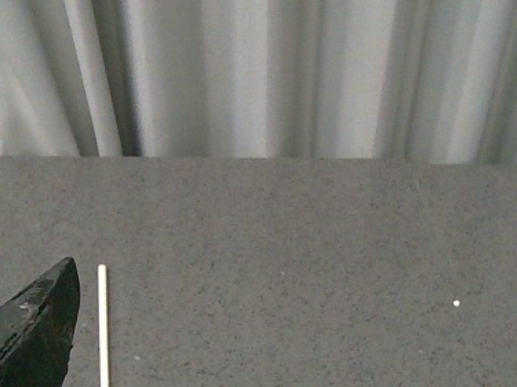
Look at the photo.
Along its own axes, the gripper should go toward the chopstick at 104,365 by 12.0 centimeters to the left and 28.6 centimeters down.
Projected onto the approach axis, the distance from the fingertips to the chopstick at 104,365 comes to 20.5 centimeters.
